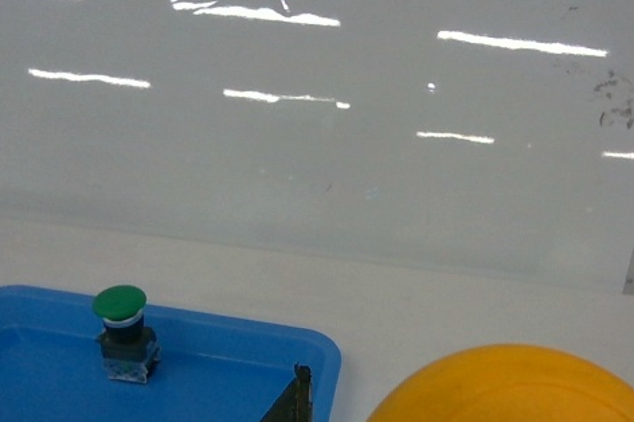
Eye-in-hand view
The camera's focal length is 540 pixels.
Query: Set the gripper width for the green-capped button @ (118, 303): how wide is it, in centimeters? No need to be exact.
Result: 4 centimeters
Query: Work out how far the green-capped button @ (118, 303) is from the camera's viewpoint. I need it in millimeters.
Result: 403 millimeters
